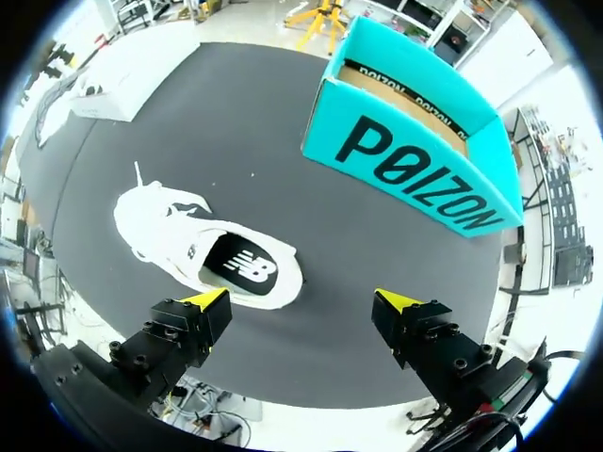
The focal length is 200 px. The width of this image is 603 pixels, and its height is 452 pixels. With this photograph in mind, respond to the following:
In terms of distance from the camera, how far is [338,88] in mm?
161

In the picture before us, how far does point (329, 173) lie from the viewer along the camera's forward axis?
1.005 feet

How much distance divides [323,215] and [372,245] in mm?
91

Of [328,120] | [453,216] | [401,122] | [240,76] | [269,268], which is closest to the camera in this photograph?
[401,122]

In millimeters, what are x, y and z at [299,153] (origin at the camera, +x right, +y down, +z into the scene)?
(-6, -108, 305)

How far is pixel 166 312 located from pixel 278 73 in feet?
1.451

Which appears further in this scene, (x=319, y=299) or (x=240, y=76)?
(x=240, y=76)

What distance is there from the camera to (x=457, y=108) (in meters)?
0.315

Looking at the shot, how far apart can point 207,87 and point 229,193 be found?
252mm

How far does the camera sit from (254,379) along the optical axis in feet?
0.765

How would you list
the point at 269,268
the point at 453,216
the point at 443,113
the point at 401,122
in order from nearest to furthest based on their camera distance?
1. the point at 401,122
2. the point at 269,268
3. the point at 453,216
4. the point at 443,113

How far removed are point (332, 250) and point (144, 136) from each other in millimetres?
407

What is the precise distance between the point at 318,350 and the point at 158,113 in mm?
524

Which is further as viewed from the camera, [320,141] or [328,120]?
[320,141]

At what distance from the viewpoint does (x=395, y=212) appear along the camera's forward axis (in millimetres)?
314

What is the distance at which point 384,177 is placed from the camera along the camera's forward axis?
0.903 feet

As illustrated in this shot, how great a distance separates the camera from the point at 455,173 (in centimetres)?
19.4

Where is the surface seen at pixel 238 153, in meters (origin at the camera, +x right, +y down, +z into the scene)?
(-0.101, -0.109, 0.290)

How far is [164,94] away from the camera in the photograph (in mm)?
290

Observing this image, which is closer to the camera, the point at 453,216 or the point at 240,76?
the point at 453,216

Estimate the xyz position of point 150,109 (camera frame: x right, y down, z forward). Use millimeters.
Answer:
(-325, -239, 280)

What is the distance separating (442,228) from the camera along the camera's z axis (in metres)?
0.328

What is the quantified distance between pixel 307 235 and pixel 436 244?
0.254 m
